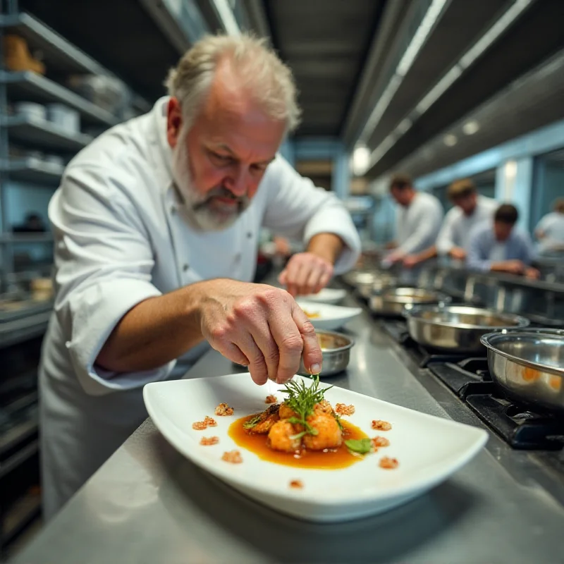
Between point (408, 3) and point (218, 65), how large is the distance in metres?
1.74

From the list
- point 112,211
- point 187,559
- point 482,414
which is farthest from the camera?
point 112,211

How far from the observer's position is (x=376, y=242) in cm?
1088

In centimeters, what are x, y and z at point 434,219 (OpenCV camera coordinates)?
(192, -78, 567)

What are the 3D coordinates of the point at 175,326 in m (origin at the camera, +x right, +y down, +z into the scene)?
(-0.23, 0.10, 0.98)

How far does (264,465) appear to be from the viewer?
613 millimetres

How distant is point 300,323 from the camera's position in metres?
0.81

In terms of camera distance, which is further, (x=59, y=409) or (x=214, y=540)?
(x=59, y=409)

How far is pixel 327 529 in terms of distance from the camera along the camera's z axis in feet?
1.69

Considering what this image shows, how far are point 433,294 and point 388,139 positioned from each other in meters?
4.61

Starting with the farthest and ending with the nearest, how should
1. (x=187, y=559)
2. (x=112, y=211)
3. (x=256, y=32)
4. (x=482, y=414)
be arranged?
(x=256, y=32) > (x=112, y=211) > (x=482, y=414) > (x=187, y=559)

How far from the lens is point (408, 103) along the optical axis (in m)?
3.96

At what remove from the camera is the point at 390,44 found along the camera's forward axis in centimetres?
295

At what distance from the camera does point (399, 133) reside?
18.0 ft

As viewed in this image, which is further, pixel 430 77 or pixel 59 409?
pixel 430 77

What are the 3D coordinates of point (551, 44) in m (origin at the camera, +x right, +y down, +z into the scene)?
(1.41, -1.24, 2.35)

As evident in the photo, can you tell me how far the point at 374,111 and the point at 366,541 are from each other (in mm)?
4752

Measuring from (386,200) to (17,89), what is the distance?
10886 mm

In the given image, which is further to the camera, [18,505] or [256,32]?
[256,32]

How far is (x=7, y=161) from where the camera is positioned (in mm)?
2801

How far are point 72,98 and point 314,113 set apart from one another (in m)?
4.95

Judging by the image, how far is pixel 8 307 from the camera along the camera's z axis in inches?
92.3

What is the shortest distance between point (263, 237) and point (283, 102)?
4382mm
